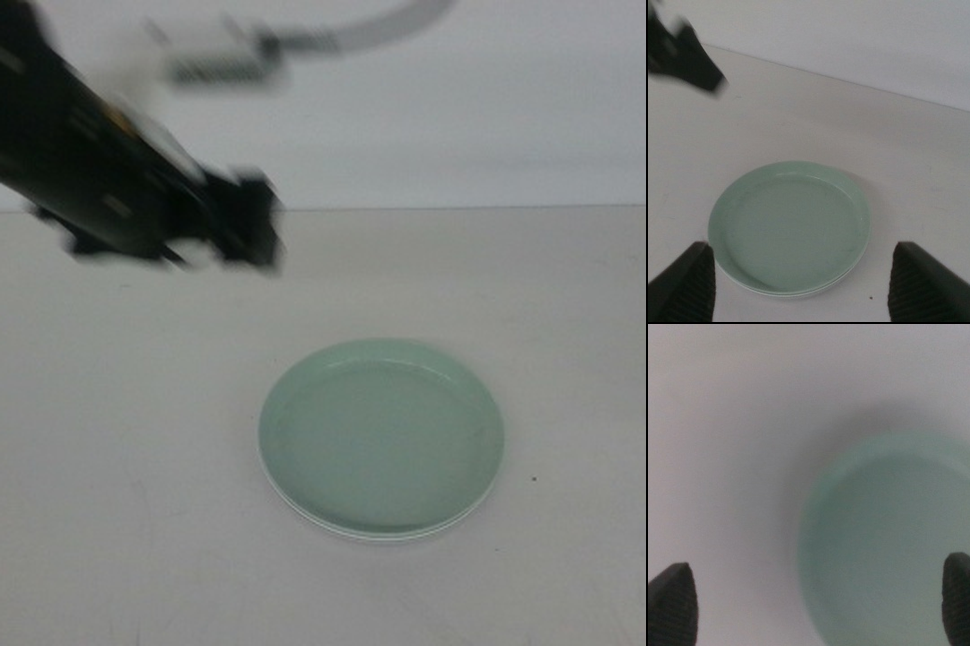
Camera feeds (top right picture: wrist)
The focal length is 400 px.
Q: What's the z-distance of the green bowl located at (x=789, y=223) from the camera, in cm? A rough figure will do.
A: It's about 48 cm away.
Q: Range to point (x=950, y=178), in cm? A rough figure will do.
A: Estimated at 52 cm.
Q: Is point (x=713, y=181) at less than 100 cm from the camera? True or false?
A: true
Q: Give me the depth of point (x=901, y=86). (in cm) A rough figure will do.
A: It's about 65 cm away.
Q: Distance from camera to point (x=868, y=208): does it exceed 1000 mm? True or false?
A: false
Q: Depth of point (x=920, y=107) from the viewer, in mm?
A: The depth is 628 mm.
